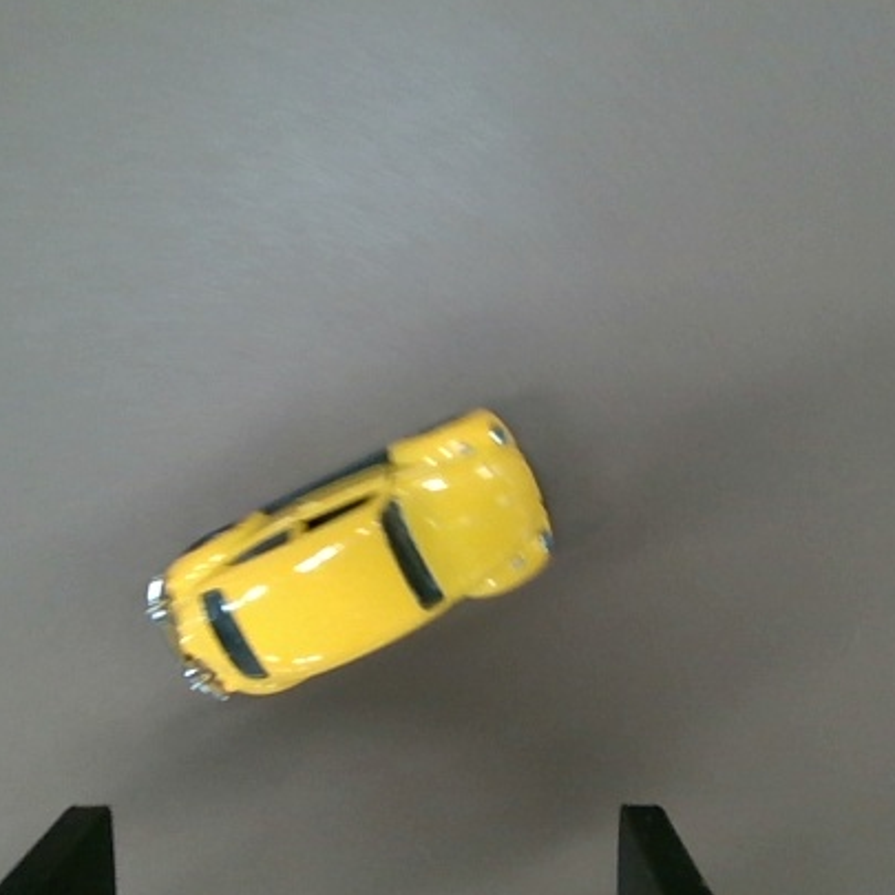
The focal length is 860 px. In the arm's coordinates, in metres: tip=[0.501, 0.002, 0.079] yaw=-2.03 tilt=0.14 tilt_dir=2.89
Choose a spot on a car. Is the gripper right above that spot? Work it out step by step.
Car: pixel (354, 582)
Where the gripper would land: (377, 645)
Offset right in the image ≈ -0.004 m
Offset up in the image ≈ 0.029 m
Image right, in the arm's axes = (cos(yaw), sin(yaw)) = (cos(-2.03), sin(-2.03)) = (-0.443, -0.896)
Image up, in the arm's axes = (-sin(yaw), cos(yaw)) = (0.896, -0.443)
Move = offset right × image right + offset up × image up = -0.004 × (-0.443, -0.896) + 0.029 × (0.896, -0.443) = (0.028, -0.009) m
Goal = tip + move = (0.501, 0.002) + (0.028, -0.009) = (0.529, -0.007) m
Length of the move = √(0.028² + (-0.009)²) = 0.029 m
Lined up (within 0.02 m)? 0.029 ≥ 0.02, so no
